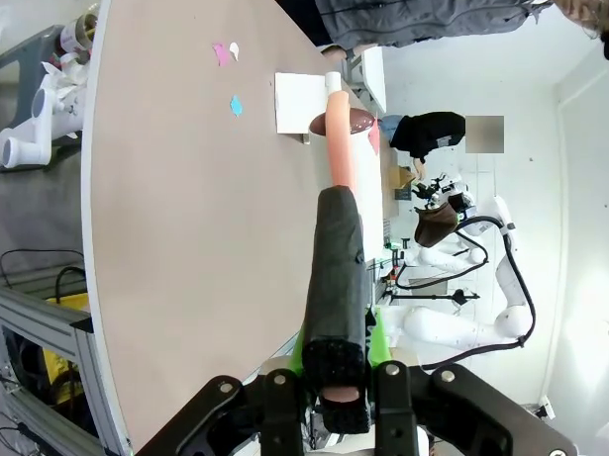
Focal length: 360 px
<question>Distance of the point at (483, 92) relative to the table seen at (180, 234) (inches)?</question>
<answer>167.5 in</answer>
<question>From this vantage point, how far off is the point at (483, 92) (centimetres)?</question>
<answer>361.4 cm</answer>
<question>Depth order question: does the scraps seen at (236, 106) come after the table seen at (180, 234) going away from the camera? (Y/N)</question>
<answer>Y</answer>
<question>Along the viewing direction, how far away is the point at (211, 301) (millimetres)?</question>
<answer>392 mm</answer>
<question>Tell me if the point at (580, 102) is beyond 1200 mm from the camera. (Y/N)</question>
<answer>Y</answer>
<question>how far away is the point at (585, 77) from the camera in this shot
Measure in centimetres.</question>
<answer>242.6 cm</answer>
